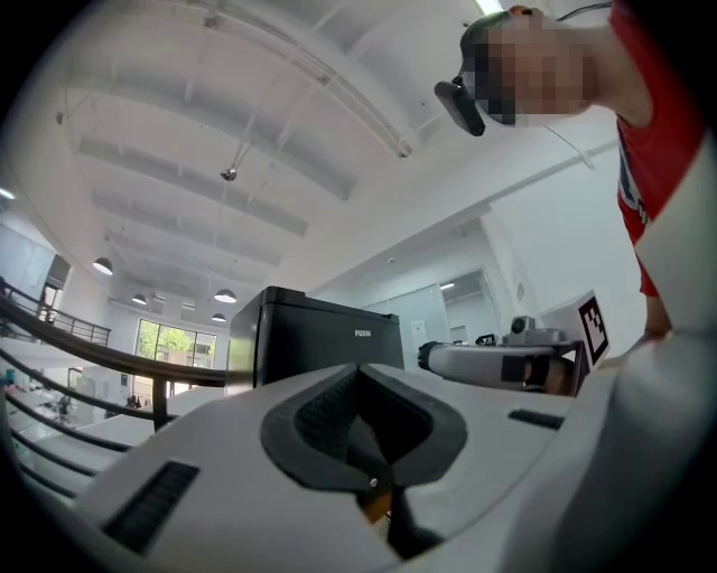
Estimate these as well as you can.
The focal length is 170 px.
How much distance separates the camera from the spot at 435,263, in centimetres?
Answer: Looks like 349.5 centimetres.
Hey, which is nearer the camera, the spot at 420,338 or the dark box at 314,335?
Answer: The dark box at 314,335 is closer to the camera.
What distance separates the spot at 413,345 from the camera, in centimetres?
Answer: Maybe 340.5 centimetres.
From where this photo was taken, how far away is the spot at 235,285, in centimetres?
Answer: Maybe 501.0 centimetres.
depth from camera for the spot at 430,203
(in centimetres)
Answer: Roughly 153.9 centimetres.
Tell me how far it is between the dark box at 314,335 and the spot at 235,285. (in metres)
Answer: roughly 6.245 metres
